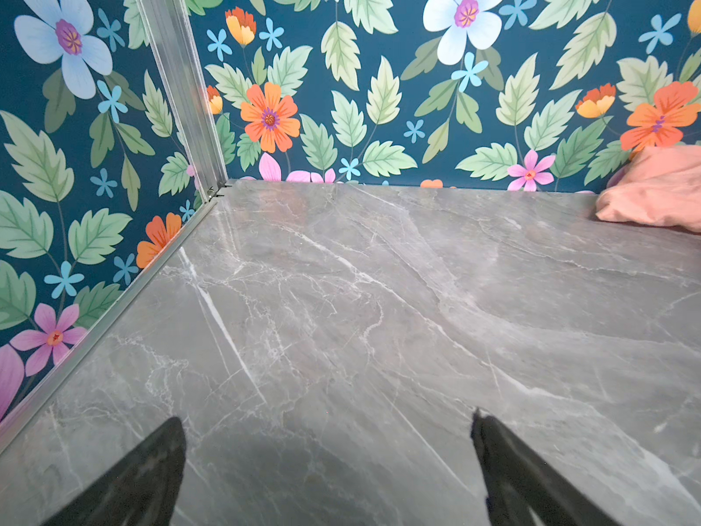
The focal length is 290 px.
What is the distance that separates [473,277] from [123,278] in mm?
392

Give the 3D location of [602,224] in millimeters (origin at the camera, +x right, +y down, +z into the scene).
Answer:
(280, -40, 343)

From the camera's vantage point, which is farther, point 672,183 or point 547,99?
point 547,99

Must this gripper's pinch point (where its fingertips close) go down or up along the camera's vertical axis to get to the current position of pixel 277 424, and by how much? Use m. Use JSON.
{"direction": "down", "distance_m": 0.043}

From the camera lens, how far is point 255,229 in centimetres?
34.0

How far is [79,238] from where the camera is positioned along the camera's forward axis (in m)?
0.283

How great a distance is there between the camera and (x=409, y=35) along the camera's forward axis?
353mm

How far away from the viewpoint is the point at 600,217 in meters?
0.337

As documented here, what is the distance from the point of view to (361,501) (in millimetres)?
153

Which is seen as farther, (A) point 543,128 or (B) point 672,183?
(A) point 543,128

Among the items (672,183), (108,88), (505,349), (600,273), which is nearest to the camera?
(505,349)

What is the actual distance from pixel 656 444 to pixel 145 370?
0.329 metres

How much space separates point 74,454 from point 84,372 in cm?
5.9

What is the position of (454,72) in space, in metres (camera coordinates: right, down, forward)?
(0.127, -0.218, 0.370)

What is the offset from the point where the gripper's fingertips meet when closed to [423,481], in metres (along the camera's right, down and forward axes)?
(0.045, 0.059, 0.067)

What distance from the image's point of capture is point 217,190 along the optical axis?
0.476m

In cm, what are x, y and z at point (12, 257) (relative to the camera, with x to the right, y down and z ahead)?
(-28.5, -0.5, 23.0)

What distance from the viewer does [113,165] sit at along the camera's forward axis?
0.317 m

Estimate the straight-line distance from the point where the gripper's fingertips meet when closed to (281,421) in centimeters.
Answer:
10.5

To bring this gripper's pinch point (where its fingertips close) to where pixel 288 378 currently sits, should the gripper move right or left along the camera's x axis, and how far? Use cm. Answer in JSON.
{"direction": "left", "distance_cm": 3.8}

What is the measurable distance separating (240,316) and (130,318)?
0.096 m

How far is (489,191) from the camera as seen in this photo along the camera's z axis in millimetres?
403

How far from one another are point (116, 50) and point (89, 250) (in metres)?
0.209

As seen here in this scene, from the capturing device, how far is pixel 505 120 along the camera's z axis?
0.395 m

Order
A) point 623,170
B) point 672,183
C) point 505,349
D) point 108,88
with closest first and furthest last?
point 505,349, point 108,88, point 672,183, point 623,170

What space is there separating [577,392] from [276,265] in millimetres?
255
